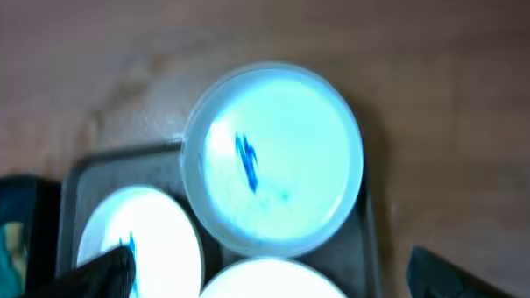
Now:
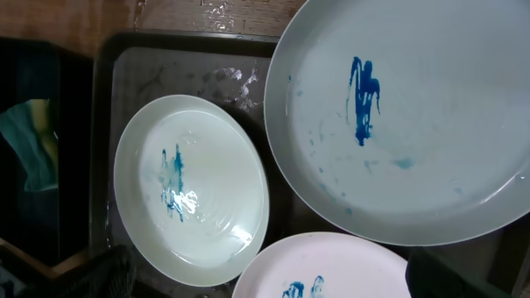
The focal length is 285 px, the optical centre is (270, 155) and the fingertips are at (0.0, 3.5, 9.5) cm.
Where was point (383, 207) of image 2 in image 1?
[281, 232]
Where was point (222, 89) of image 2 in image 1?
[160, 180]
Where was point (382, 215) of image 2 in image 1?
[281, 237]
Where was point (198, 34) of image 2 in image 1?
[140, 146]
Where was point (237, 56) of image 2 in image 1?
[169, 155]
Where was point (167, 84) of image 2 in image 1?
[121, 185]
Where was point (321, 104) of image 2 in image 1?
[222, 170]
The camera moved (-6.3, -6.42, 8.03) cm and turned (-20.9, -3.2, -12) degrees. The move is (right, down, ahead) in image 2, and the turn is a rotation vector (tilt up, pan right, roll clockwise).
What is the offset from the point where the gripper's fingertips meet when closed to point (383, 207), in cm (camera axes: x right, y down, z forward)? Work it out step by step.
Same point in image 1: (281, 232)
Lens distortion: small
Corrected for the turn = (281, 232) rotated by (20.9, 3.2, 12) degrees = (291, 129)
Disparity in x = 291 - 383 = -92 px
Pixels from centre = 291 - 270 = 21 px
Depth = (focal length × move right - pixels from centre × move ahead) / disparity = (285 × (-6.3) - 21 × 8.03) / (-92) = (-1795.5 - 168.63) / (-92) = -1964.13 / (-92) = 21.3 cm
Right of the camera = (x - centre x) × depth / focal length = (383 - 270) × 21.3 / 285 = 8.4 cm
Down from the camera = (y - centre y) × depth / focal length = (207 - 155) × 21.3 / 285 = 3.9 cm
From the fingertips = (right, down, depth) - fingertips = (8.4, 3.9, 21.3) - (0.0, 3.5, 9.5) = (8.4, 0.4, 11.8) cm
Between the fingers? no
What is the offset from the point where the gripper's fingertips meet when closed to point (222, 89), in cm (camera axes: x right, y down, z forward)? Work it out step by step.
Same point in image 1: (160, 180)
Lens distortion: small
Corrected for the turn = (160, 180) rotated by (20.9, 3.2, 12) degrees = (181, 52)
Disparity in x = 181 - 222 = -41 px
Pixels from centre = 181 - 270 = -89 px
Depth = (focal length × move right - pixels from centre × move ahead) / disparity = (285 × (-6.3) - (-89) × 8.03) / (-41) = (-1795.5 - (-714.67)) / (-41) = -1080.83 / (-41) = 26.4 cm
Right of the camera = (x - centre x) × depth / focal length = (222 - 270) × 26.4 / 285 = -4.4 cm
Down from the camera = (y - centre y) × depth / focal length = (89 - 155) × 26.4 / 285 = -6.1 cm
From the fingertips = (right, down, depth) - fingertips = (-4.4, -6.1, 26.4) - (0.0, 3.5, 9.5) = (-4.4, -9.6, 16.9) cm
Between the fingers? no
